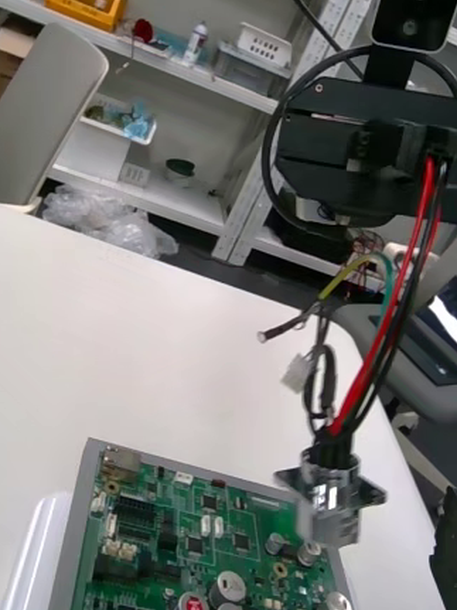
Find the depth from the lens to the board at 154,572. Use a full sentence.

From where the picture was taken, the board at 154,572 is about 1 foot away.

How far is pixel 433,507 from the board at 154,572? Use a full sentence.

Between pixel 433,507 and the board at 154,572, the distance is 6 feet.

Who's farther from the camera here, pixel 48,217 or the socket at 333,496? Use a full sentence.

From the camera's viewpoint, the farther of pixel 48,217 and the socket at 333,496 is pixel 48,217.

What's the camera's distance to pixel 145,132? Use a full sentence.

Relative to the camera, pixel 145,132 sits at a depth of 9 feet.

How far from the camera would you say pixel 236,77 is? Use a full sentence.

From where the picture was taken, pixel 236,77 is about 9 feet away.

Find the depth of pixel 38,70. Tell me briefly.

The distance between the lens and pixel 38,70 is 4 feet.

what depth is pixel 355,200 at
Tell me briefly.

The camera depth at pixel 355,200 is 1 foot.

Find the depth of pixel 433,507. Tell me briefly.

From the lens, pixel 433,507 is about 6 feet away.

